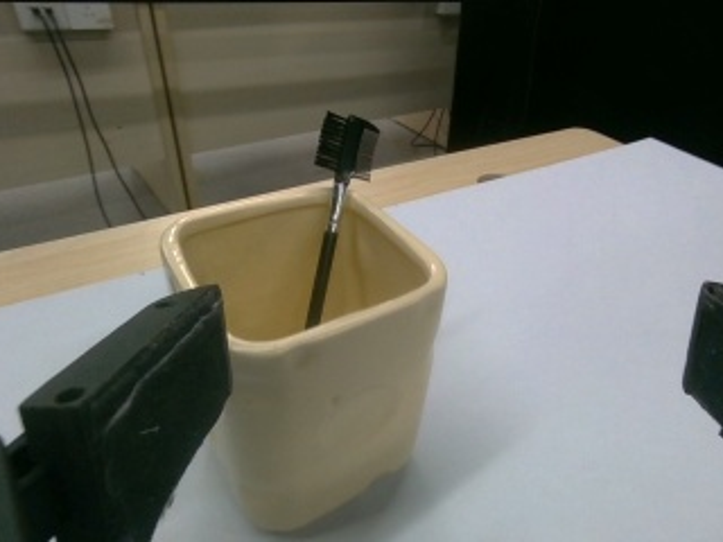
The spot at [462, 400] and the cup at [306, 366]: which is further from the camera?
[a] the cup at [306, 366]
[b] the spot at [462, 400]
[b]

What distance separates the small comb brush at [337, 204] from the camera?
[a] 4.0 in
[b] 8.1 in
[b]

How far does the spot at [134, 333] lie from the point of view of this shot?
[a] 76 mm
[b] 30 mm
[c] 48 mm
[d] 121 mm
[a]

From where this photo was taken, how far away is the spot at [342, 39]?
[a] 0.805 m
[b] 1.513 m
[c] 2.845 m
[b]

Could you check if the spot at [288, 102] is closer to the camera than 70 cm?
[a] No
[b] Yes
[a]

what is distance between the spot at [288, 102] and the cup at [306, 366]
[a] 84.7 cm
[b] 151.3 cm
[b]

